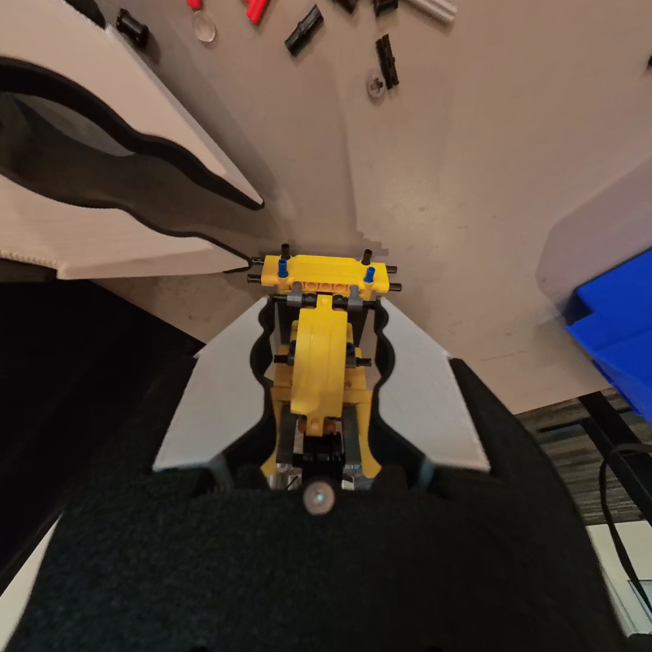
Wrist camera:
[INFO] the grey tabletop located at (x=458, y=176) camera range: 14.3cm
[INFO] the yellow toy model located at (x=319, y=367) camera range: 12.4cm
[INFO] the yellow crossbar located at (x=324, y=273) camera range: 15.3cm
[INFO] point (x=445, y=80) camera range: 11.6cm
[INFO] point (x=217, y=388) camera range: 8.1cm
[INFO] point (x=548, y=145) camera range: 13.3cm
